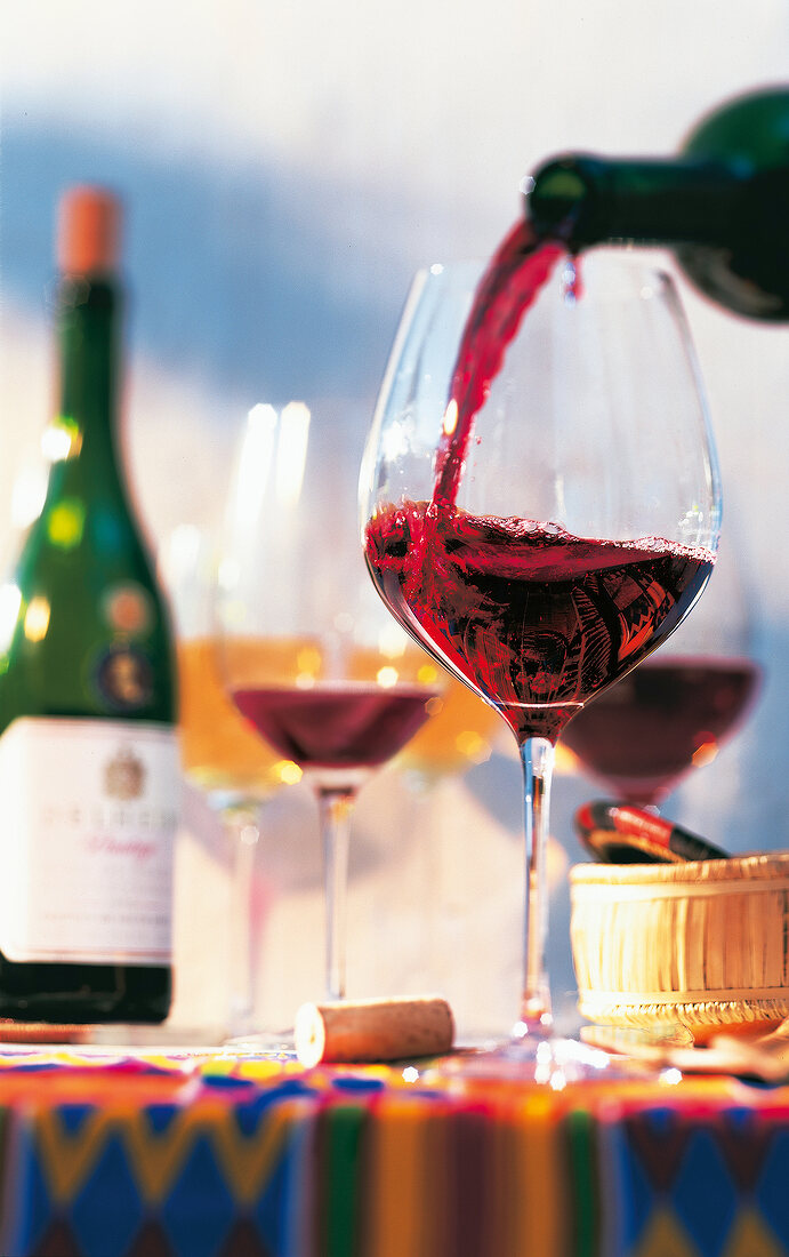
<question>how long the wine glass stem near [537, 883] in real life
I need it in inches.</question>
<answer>3.4 in.</answer>
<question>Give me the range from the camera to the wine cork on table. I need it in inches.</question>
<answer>26.7 in.</answer>
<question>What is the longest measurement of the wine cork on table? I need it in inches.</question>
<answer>1.8 in.</answer>
